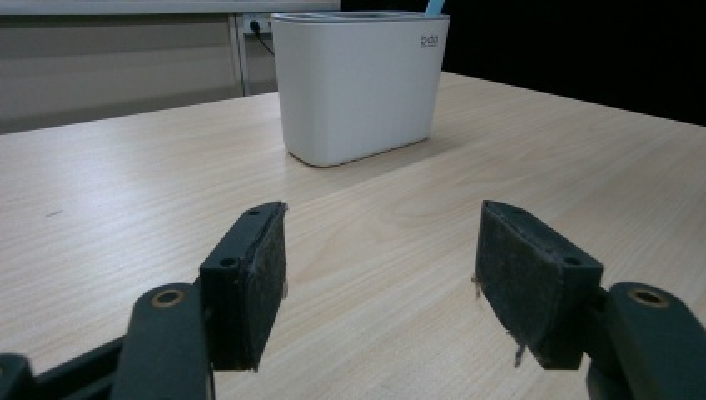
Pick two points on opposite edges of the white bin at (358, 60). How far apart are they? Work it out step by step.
Physical span ~ 14.1 cm
Opposite edges: (278, 89), (437, 89)
Span in pixels = 437 - 278 = 159 px
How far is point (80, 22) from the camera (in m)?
1.222
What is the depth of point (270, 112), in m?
0.434
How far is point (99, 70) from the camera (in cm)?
131.2
